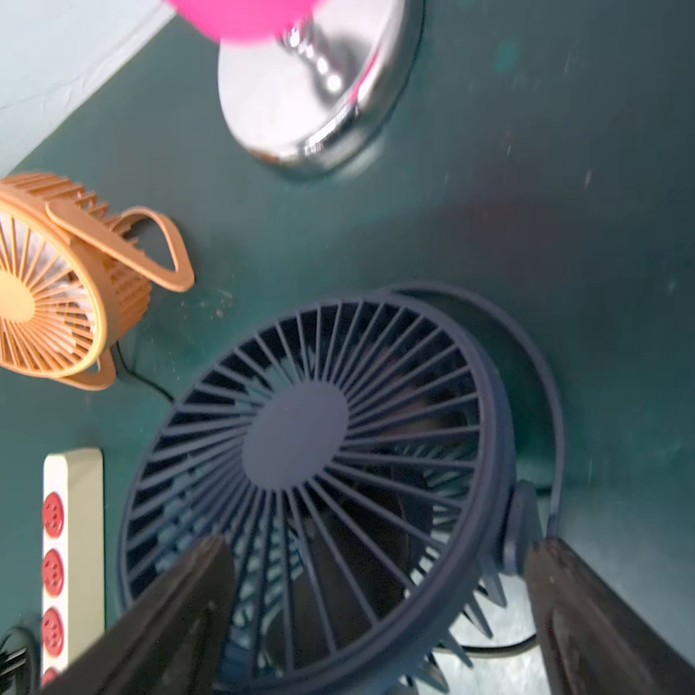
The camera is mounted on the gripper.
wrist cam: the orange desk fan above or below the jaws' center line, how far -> 12 millimeters up
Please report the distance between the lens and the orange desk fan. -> About 252 millimeters
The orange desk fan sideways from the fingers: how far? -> 226 millimeters left
